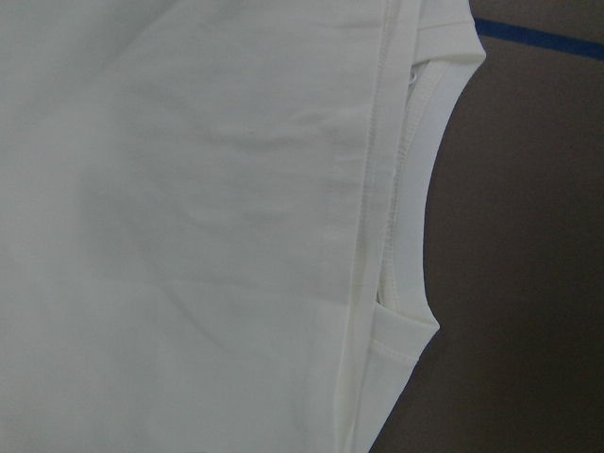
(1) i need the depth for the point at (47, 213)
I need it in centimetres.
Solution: 25.9cm
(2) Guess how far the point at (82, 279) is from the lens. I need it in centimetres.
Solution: 25.8cm
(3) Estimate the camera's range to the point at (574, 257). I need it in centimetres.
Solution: 26.6cm
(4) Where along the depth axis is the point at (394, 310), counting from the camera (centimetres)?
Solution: 26.1cm
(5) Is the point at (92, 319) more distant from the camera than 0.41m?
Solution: No
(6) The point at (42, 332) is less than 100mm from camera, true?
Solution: No
